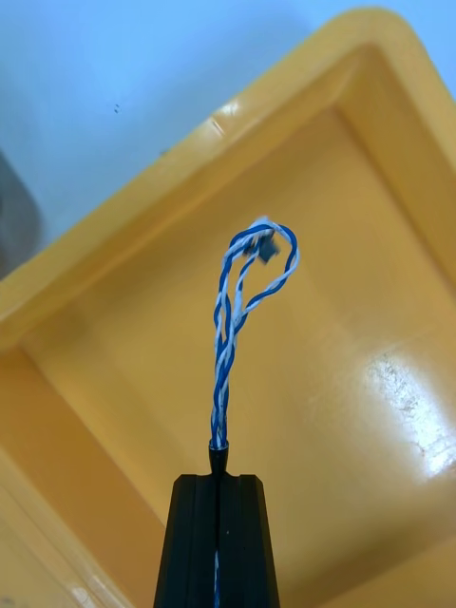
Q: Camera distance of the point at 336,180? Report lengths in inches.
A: 9.3
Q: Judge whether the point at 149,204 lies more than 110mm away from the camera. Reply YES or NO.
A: YES
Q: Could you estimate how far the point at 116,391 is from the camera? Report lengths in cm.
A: 26.8
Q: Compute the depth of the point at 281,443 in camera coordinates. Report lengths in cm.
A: 26.7
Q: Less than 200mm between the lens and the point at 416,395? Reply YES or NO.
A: NO
